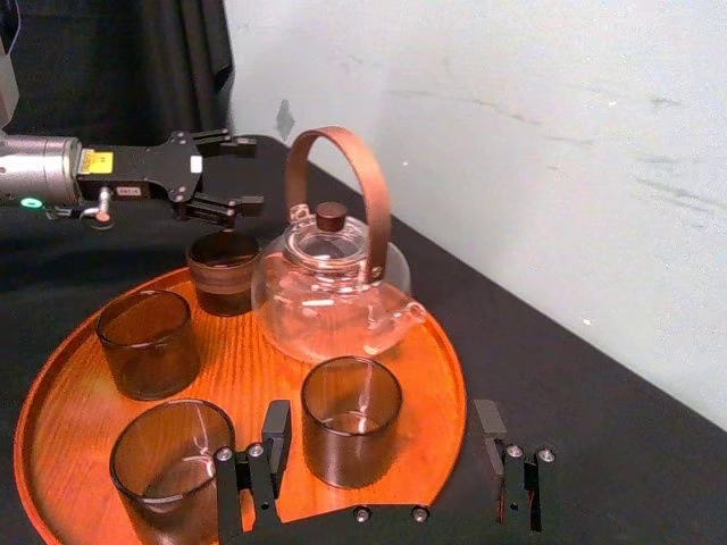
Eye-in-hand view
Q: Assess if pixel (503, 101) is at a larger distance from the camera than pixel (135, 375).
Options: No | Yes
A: Yes
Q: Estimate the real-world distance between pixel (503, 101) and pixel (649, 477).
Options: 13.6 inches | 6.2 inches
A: 13.6 inches
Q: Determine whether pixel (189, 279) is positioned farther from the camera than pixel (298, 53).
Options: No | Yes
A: No
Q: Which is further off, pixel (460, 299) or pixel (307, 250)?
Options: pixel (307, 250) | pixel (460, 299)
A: pixel (460, 299)
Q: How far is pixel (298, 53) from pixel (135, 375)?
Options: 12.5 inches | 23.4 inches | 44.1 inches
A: 23.4 inches
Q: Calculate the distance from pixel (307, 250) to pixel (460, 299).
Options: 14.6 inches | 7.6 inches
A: 7.6 inches
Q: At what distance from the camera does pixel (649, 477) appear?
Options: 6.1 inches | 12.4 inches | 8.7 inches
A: 12.4 inches
